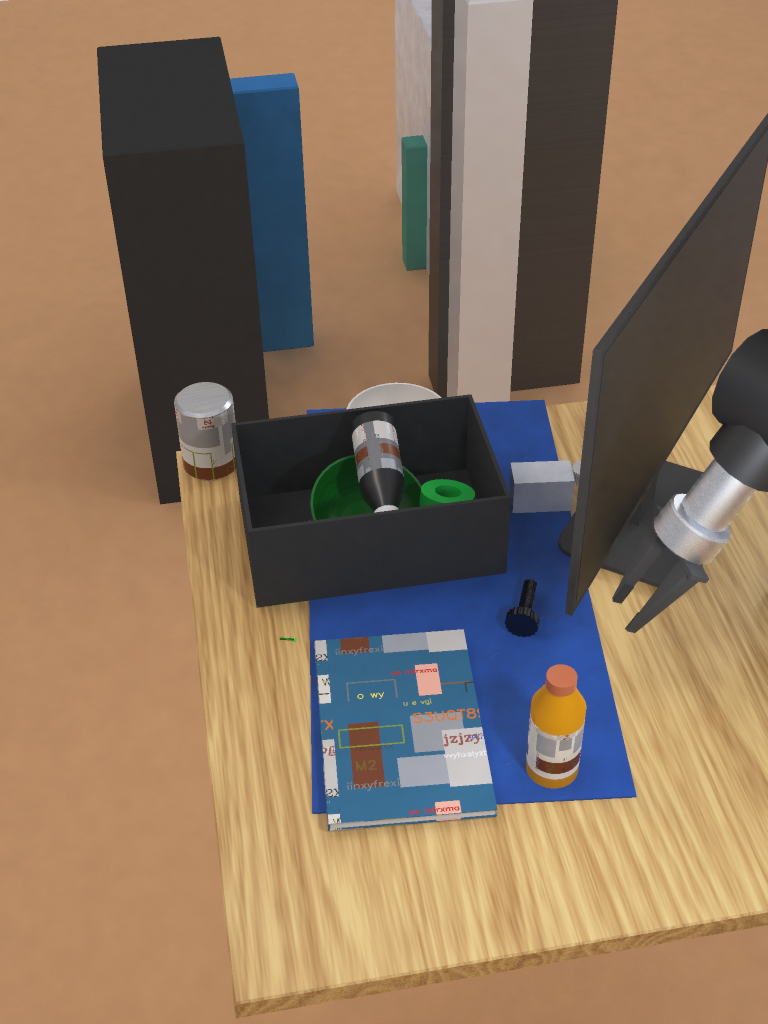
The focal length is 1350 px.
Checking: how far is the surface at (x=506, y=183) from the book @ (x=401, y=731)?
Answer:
That's roughly 5.4 feet.
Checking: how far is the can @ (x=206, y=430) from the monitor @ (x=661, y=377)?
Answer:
That's roughly 1.9 feet.
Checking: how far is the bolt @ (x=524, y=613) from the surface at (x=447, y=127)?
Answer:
That's roughly 5.5 feet.
